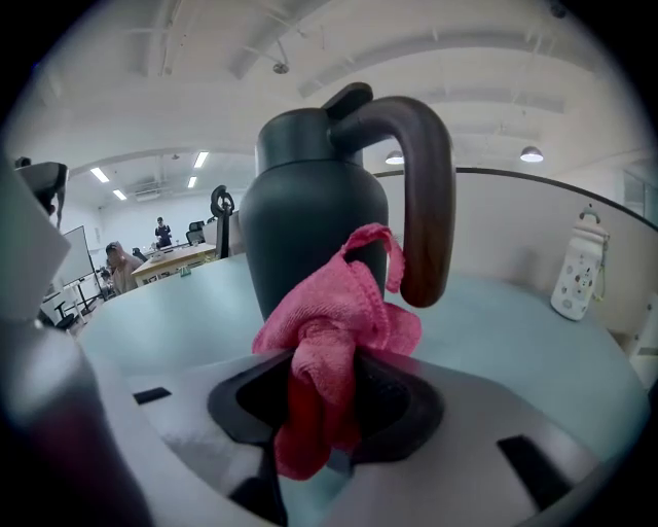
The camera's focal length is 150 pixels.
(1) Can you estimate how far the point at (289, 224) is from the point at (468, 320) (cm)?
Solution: Around 28.2 cm
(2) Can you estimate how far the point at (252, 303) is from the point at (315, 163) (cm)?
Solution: Around 27.3 cm
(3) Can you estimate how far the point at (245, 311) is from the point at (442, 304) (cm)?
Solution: Around 35.1 cm
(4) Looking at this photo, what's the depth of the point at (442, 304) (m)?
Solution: Around 0.236 m
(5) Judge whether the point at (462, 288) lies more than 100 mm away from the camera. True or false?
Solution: True
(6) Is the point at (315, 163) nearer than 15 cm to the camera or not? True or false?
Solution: True
